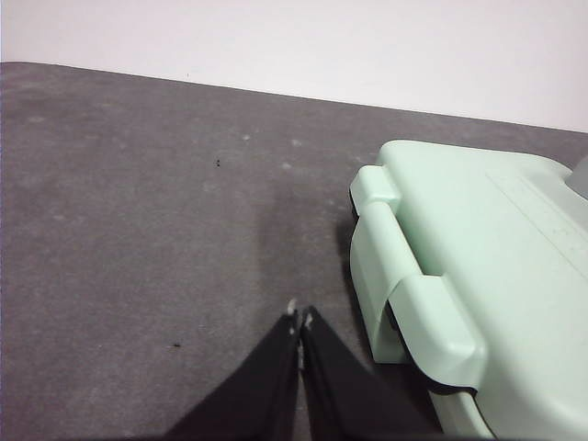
<question>How far back from the lens is pixel (58, 82), in cm?</question>
<answer>Roughly 57.7 cm</answer>
<question>How far back from the lens is pixel (430, 171), in cm?</question>
<answer>Roughly 30.1 cm</answer>
<question>How far back from the lens is pixel (231, 309), in cm?</question>
<answer>Roughly 27.6 cm</answer>
<question>How far back from the lens is pixel (571, 215), in cm?</question>
<answer>Roughly 27.1 cm</answer>
